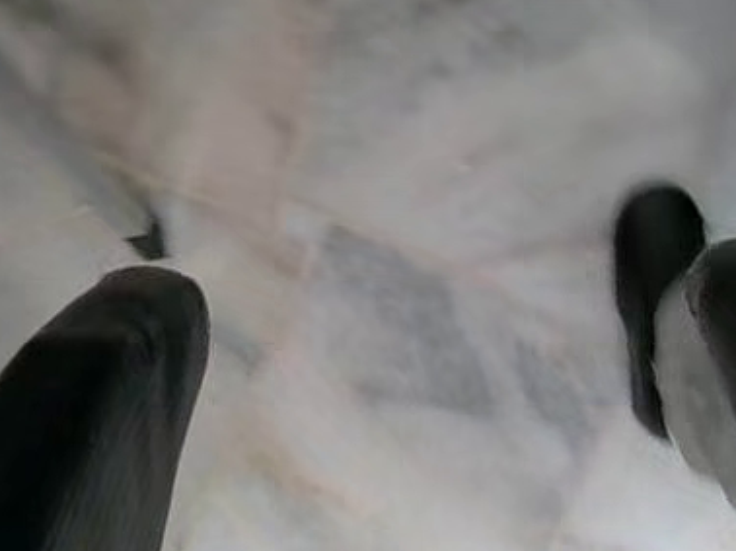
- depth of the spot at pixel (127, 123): 65 cm
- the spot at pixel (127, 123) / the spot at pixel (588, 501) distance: 48 cm
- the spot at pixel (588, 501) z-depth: 61 cm
